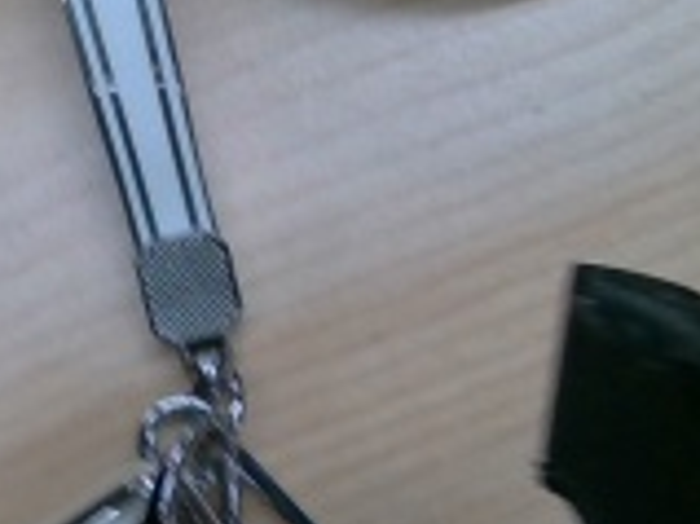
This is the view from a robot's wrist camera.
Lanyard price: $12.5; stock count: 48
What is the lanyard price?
$12.5
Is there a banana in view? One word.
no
i need the depth for the striped grey strap at <121, 63>
I need it in m.
0.154
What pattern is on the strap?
lengthwise stripes
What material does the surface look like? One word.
wood
